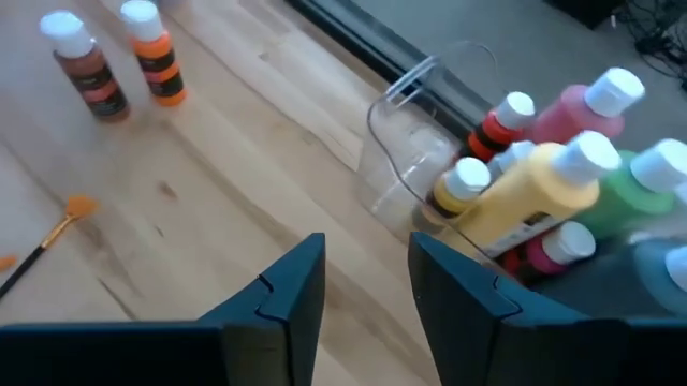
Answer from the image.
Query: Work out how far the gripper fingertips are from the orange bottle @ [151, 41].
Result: About 29.5 centimeters
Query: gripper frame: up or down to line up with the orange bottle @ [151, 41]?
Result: Up
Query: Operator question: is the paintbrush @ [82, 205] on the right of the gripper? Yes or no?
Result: No
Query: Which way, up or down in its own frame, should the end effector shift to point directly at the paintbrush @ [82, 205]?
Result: Down
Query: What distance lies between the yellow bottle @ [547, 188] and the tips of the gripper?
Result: About 16.2 centimeters
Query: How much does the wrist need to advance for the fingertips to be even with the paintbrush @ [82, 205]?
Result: About 17.7 centimeters
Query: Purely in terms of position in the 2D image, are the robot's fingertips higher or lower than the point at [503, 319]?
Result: Higher
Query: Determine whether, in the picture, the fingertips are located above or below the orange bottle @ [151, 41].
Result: Below
